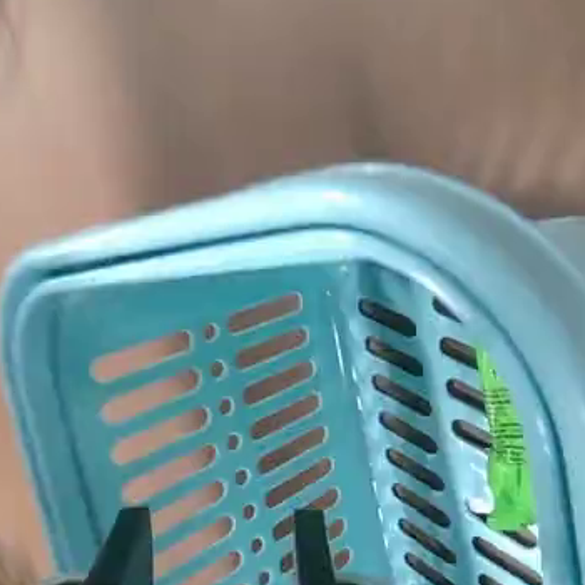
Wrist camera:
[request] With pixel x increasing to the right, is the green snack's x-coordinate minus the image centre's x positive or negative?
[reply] positive
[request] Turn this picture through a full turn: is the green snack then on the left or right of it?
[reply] right
